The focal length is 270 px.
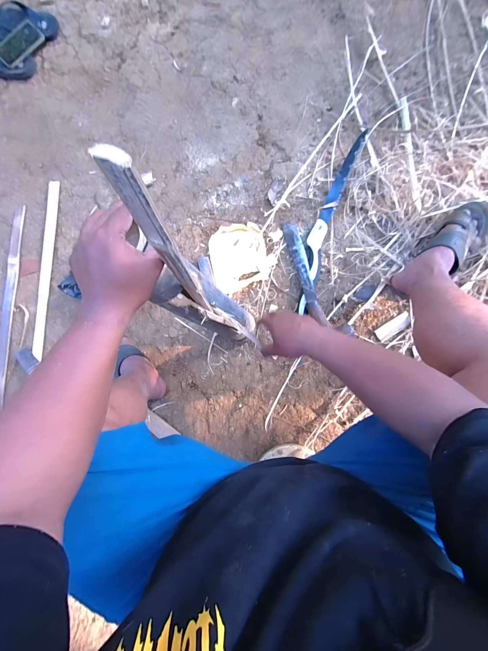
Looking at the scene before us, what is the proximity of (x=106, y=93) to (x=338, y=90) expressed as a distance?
2.494ft

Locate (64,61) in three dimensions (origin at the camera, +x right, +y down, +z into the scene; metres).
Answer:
(-0.617, -0.905, 0.964)

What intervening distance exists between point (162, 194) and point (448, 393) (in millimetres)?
886

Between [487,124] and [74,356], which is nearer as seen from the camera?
[74,356]

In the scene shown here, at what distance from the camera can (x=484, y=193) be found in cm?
67.1

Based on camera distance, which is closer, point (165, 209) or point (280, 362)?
point (280, 362)

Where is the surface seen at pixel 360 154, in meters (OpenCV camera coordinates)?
(0.334, -0.487, 0.784)

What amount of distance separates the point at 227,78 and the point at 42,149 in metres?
0.643

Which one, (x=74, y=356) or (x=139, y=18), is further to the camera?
(x=139, y=18)

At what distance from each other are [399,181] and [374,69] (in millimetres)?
389

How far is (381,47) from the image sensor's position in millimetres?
835

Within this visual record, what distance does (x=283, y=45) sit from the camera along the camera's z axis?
88.7 cm

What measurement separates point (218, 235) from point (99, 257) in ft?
1.824

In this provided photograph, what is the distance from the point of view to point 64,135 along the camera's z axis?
2.968 feet

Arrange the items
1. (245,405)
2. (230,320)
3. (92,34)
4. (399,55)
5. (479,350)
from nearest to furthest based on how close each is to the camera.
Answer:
(479,350)
(230,320)
(245,405)
(399,55)
(92,34)

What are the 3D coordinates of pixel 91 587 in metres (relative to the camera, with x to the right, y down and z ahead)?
(-0.166, 0.287, 0.286)

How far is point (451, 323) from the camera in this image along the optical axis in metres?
0.465

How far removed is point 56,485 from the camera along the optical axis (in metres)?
0.229

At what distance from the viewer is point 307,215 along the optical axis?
2.629ft

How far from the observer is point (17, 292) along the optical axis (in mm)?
862

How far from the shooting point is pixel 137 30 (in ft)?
3.172

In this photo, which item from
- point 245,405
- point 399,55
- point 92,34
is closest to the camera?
point 245,405

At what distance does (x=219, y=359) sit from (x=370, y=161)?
0.707 meters
